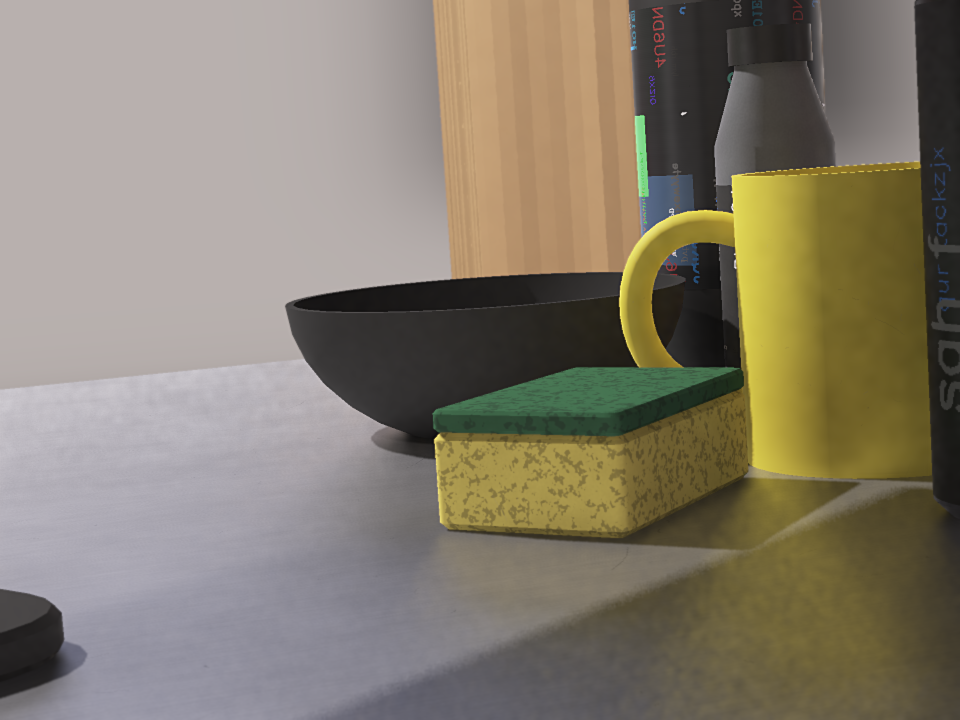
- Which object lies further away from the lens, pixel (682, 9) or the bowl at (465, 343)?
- Pixel (682, 9).
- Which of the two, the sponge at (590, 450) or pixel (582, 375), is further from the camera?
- Pixel (582, 375).
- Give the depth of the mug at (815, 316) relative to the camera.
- 537 millimetres.
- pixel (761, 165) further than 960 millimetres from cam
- No.
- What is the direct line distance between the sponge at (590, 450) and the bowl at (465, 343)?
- 140 millimetres.
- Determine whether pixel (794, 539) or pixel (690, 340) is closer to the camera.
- Pixel (794, 539).
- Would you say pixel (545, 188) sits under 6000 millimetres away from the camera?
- Yes.
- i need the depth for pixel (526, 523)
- 490 millimetres.
